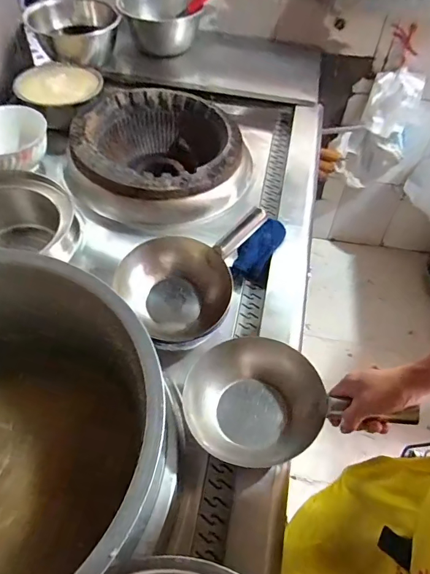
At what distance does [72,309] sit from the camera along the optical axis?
67.2cm

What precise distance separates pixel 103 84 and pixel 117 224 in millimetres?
525

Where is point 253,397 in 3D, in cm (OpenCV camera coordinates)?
(6.1, 18.4, 62.7)

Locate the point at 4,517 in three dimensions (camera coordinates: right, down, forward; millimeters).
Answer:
(-343, 379, 601)

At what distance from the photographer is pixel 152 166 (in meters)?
1.176

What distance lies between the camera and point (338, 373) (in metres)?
1.583

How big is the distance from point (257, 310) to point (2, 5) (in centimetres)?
106.8

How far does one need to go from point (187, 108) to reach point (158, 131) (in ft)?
0.324

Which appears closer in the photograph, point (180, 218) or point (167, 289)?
point (167, 289)

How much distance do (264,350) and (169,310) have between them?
0.754ft

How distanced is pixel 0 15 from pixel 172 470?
4.154ft

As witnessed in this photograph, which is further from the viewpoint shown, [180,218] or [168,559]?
[180,218]

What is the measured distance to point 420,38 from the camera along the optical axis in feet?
5.117

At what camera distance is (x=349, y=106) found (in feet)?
5.410

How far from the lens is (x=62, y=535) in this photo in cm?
59.8

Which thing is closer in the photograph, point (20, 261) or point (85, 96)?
point (20, 261)

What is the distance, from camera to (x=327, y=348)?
5.505 feet

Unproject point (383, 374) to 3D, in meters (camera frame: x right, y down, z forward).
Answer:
(0.218, 0.120, 0.518)

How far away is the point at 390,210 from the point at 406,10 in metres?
0.775

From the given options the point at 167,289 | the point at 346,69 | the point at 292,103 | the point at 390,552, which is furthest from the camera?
the point at 346,69

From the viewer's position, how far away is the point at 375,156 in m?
1.750

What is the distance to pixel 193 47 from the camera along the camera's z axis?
1457 millimetres

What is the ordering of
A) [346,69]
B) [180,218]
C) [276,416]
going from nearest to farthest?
[276,416] → [180,218] → [346,69]
